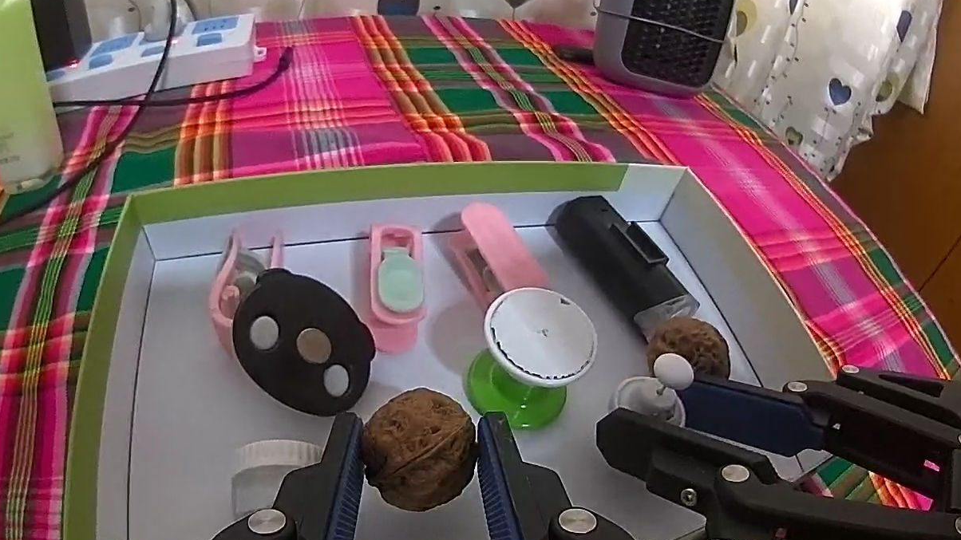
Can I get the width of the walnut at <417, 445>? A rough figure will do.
0.03 m
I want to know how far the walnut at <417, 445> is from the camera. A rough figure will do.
0.11 m
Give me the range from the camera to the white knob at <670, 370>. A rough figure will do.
0.12 m
